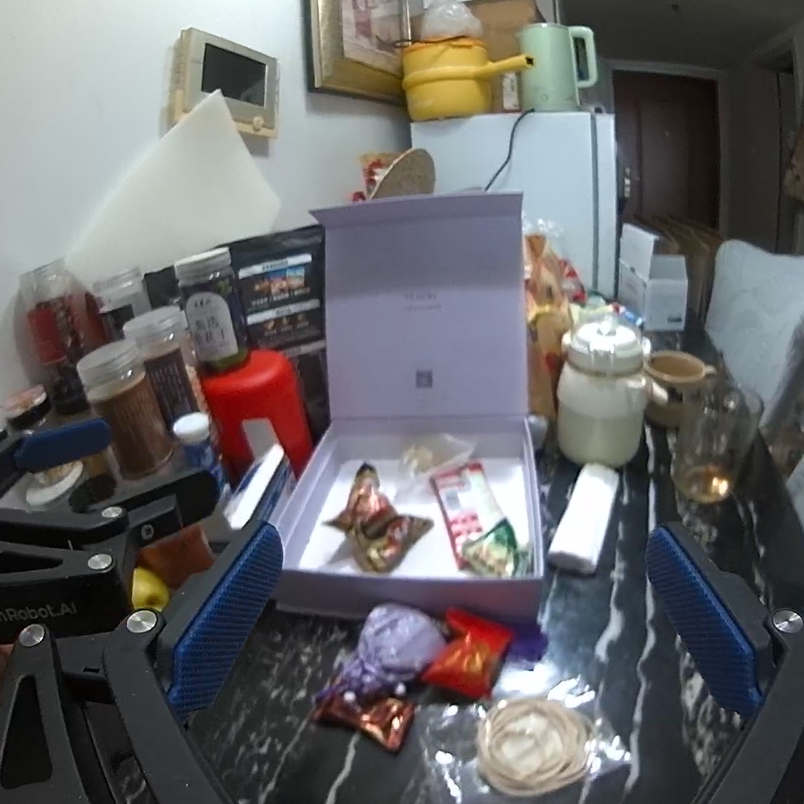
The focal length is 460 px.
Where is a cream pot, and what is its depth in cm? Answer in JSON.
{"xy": [603, 391], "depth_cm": 43.4}
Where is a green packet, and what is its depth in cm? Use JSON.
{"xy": [496, 555], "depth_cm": 36.0}
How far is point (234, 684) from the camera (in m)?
0.265
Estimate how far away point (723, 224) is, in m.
3.199
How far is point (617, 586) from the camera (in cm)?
34.4
